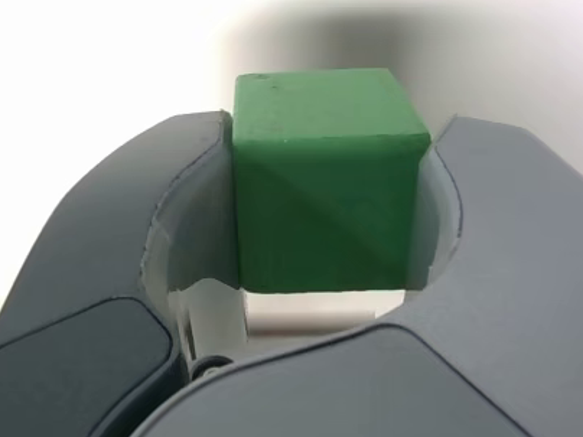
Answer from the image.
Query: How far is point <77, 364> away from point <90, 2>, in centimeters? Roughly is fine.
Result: 19 cm.
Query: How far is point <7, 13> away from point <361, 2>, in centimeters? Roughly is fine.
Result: 15 cm.
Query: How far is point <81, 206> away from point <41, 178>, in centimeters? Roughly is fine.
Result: 21 cm.
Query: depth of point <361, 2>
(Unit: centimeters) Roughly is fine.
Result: 22 cm.
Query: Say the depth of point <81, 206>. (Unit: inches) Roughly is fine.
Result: 3 in.
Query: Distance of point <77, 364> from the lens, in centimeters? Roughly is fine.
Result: 7 cm.
